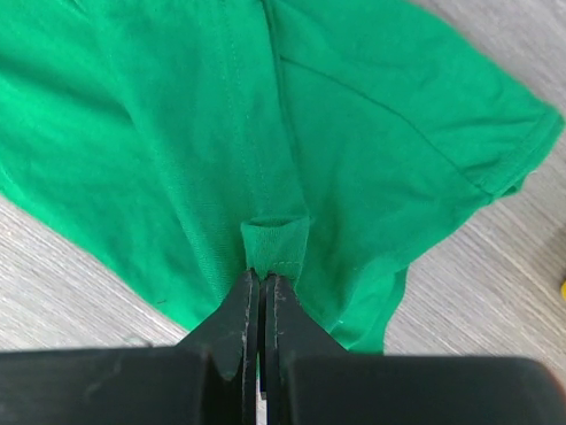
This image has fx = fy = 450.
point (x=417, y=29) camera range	0.22 meters
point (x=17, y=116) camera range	0.23 meters
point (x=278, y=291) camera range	0.12 meters
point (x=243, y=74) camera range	0.22 meters
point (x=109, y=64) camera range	0.22 meters
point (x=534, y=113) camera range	0.23 meters
